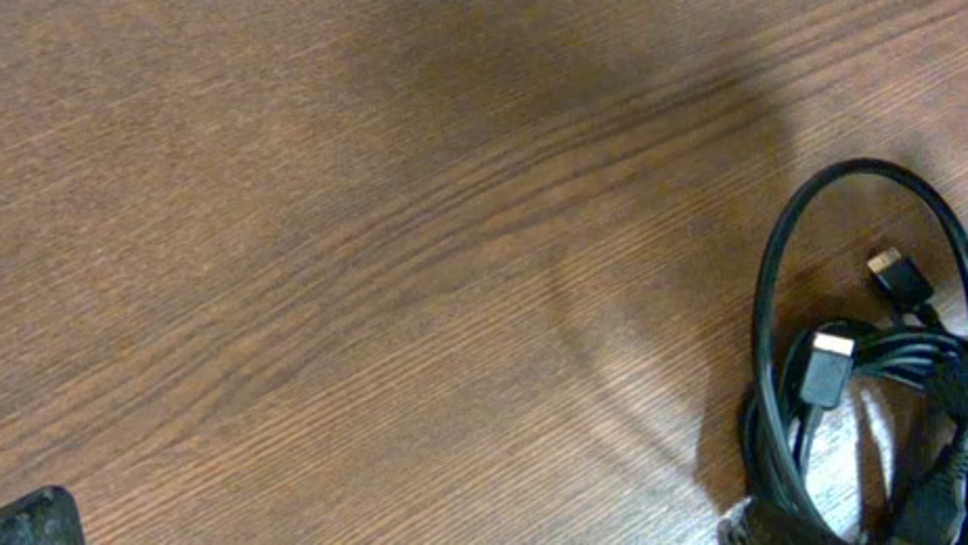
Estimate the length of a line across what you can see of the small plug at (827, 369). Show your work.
Actual size ≈ 2.6 cm
Endpoints: (817, 405), (837, 336)
Size in pixels = sqrt((837 - 817)^2 + (405 - 336)^2) = 72 px
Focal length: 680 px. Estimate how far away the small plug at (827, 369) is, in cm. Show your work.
Depth = focal length * actual size / size in pixels = 680 * 2.6 / 72 = 24.6 cm
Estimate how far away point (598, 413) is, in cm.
26.1
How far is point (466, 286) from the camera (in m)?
0.259
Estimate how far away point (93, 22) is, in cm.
24.8
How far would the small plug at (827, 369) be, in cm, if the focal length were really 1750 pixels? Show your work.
Depth = focal length * actual size / size in pixels = 1750 * 2.6 / 72 = 63.2 cm
